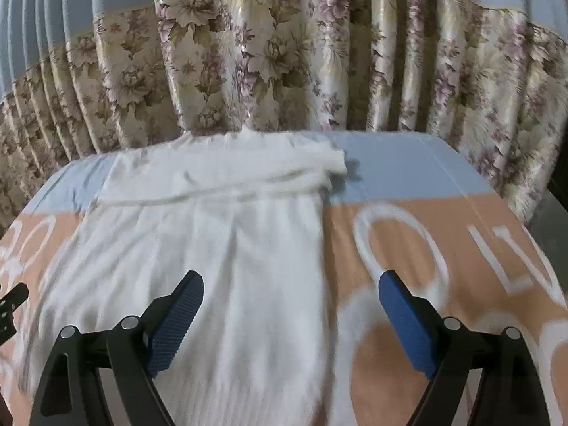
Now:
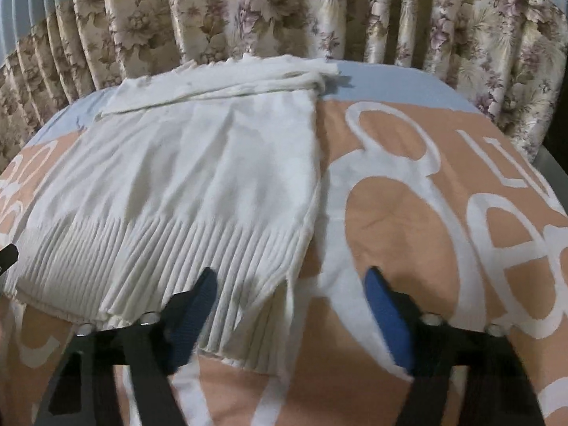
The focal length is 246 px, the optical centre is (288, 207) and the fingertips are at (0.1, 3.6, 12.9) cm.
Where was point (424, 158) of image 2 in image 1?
[432, 284]
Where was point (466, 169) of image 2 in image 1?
[472, 288]
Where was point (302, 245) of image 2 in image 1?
[313, 416]
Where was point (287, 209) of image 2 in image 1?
[298, 376]
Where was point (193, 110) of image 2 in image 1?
[193, 219]
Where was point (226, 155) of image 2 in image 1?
[233, 296]
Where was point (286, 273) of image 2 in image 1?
out of view
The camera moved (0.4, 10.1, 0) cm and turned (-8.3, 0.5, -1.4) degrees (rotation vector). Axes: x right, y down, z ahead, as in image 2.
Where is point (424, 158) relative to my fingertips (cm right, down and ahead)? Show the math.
In image 1: (432, 284)
Lens distortion: too large to triangulate
Estimated depth ≈ 22.1 cm
Right of the camera ≈ 13.9 cm
Down from the camera ≈ -5.1 cm
Offset = (right, down, depth) - fingertips = (13.9, -5.1, 22.1) - (0.1, 3.6, 12.9) = (13.8, -8.7, 9.2) cm
Between the fingers? no
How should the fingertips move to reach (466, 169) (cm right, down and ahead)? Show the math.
In image 1: (472, 288)
Lens distortion: too large to triangulate
Estimated depth ≈ 20.9 cm
Right of the camera ≈ 18.9 cm
Down from the camera ≈ -4.1 cm
Offset = (right, down, depth) - fingertips = (18.9, -4.1, 20.9) - (0.1, 3.6, 12.9) = (18.8, -7.7, 8.0) cm
Between the fingers? no
